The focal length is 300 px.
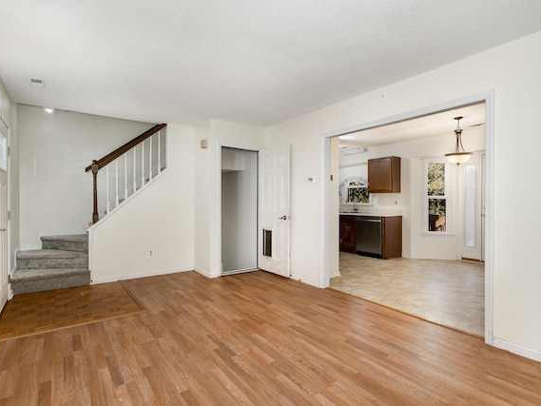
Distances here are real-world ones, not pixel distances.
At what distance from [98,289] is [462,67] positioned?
5.21 meters

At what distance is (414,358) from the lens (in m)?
2.46

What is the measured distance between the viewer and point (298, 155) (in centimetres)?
491

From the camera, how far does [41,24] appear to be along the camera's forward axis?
229 centimetres

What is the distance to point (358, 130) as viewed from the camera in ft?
13.1

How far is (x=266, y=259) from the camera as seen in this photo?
17.7ft

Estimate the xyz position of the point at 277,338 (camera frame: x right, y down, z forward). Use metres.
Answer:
(0.06, 1.27, 2.82)

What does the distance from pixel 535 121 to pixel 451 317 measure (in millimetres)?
2115

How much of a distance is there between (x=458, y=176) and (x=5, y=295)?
811 cm

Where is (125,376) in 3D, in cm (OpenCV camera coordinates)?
(-107, 127, 219)

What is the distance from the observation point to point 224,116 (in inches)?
189

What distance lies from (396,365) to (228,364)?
131cm

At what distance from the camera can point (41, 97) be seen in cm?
388

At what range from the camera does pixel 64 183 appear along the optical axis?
16.6 feet

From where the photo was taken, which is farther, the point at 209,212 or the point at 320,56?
the point at 209,212

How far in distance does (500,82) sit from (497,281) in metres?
1.75

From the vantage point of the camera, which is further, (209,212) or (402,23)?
(209,212)

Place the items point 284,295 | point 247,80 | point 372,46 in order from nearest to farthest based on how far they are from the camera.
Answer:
point 372,46 → point 247,80 → point 284,295

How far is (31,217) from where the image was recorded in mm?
4800

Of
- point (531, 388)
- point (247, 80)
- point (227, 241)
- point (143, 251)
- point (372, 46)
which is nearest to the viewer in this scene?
point (531, 388)

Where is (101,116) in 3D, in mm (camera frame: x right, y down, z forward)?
(-3102, -1582, 5424)

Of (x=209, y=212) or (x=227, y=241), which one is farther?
(x=227, y=241)

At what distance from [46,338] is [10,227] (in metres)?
2.18
